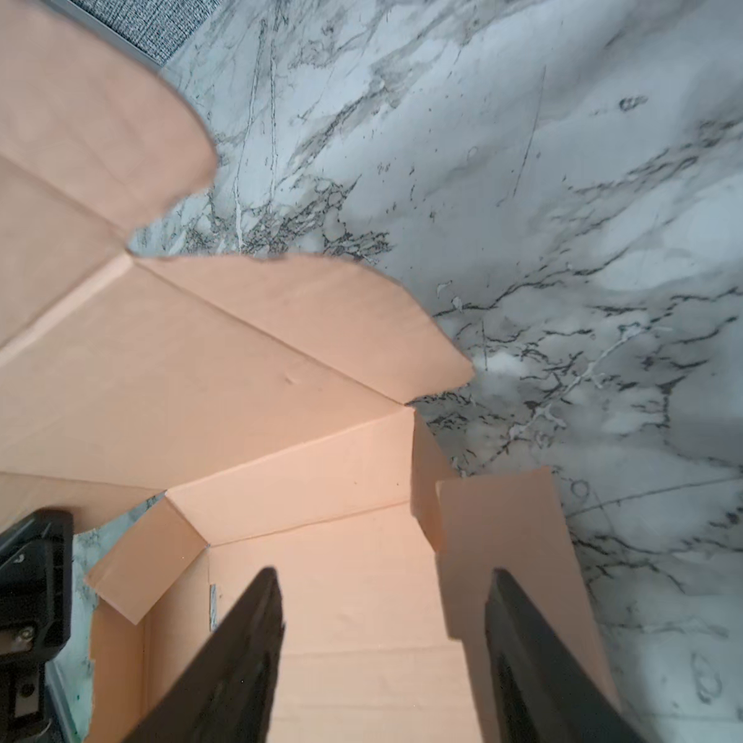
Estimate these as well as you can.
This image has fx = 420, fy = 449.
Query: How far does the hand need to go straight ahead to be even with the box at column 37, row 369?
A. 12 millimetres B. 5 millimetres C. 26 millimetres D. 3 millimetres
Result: C
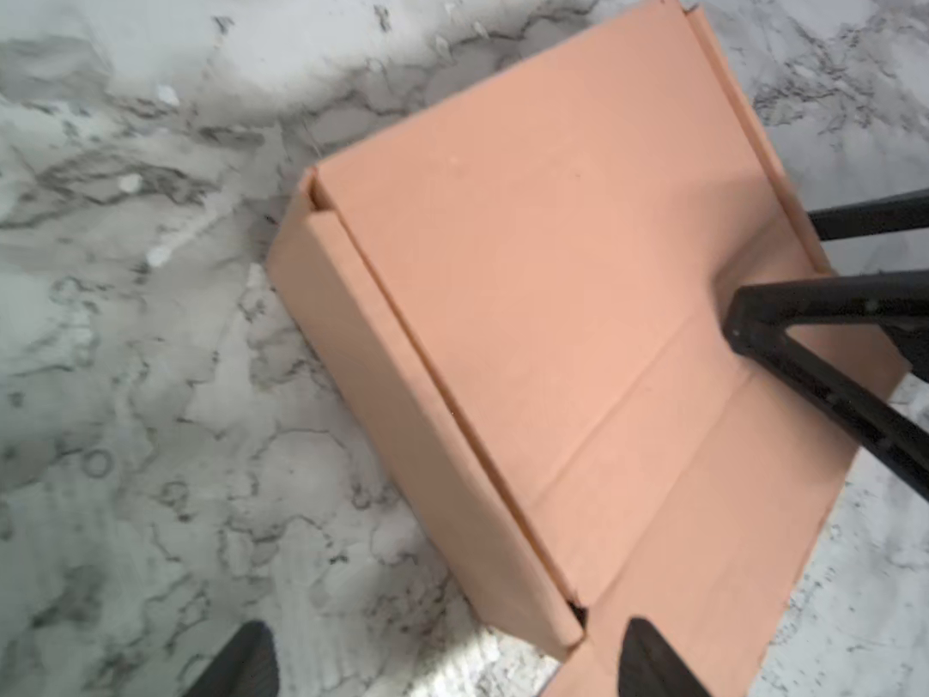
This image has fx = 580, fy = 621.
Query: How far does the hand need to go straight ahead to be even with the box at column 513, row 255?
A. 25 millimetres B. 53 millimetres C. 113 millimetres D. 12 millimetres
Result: B
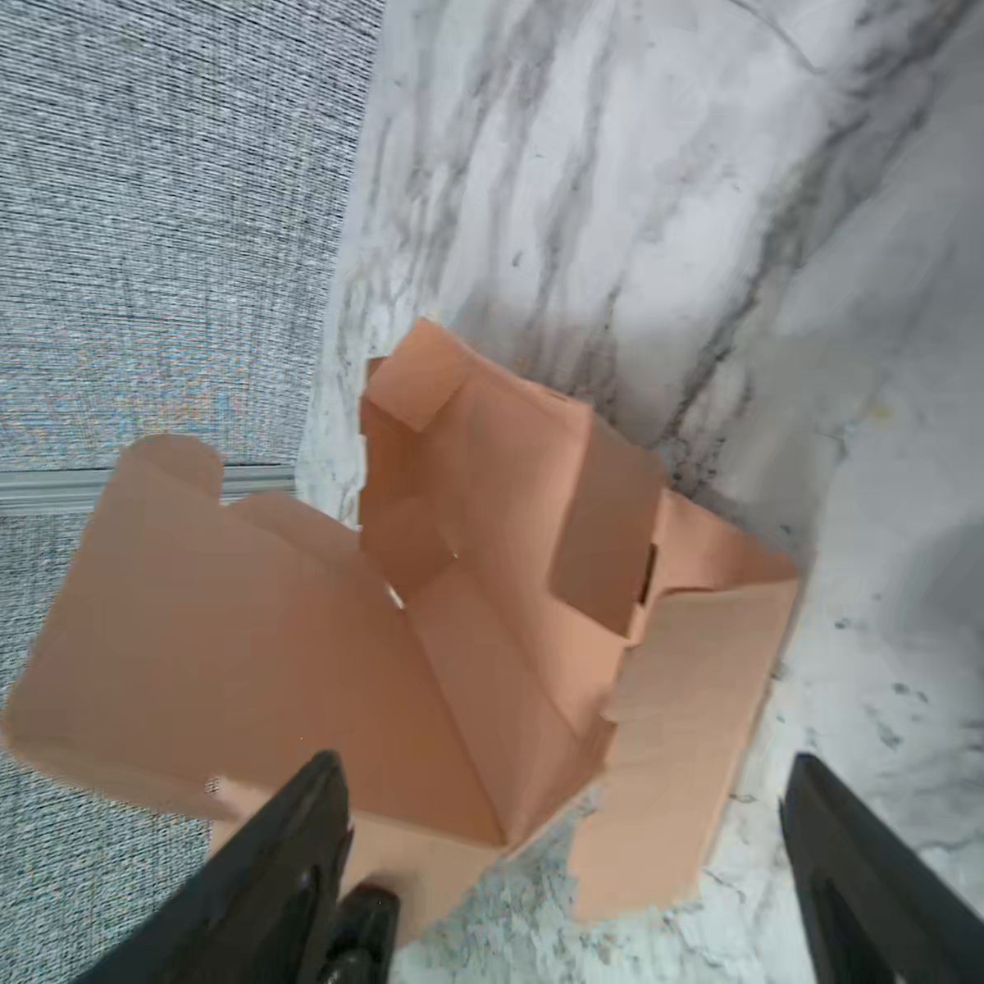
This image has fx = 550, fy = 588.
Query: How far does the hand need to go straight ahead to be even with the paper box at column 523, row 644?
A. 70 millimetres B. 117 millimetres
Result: B
